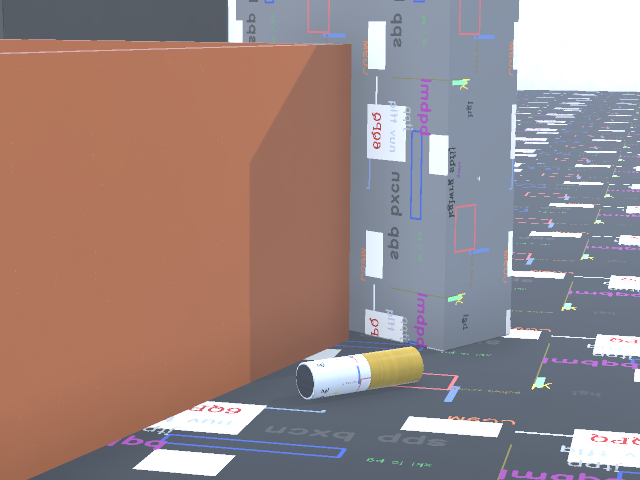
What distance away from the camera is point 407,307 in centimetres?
78.4

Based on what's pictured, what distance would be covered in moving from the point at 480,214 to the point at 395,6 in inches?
4.97

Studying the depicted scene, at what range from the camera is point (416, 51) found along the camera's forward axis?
758mm

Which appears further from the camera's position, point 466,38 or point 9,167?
point 466,38

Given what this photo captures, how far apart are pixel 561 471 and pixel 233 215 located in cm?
20.9

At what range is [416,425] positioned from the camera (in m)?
0.629

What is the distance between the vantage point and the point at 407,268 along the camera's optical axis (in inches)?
30.72

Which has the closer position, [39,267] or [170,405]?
[39,267]

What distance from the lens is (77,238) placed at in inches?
22.39

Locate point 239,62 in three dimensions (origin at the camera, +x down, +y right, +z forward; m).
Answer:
(-0.086, -0.039, 0.669)

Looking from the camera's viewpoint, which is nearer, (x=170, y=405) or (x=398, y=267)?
(x=170, y=405)

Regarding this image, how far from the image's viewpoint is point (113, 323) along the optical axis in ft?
1.954

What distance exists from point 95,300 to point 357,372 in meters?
0.152

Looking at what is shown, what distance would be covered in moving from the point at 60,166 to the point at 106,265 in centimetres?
5.4

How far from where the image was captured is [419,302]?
777 mm

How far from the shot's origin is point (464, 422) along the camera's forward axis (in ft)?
2.082

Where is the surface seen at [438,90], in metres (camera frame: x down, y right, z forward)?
(-0.082, 0.065, 0.750)
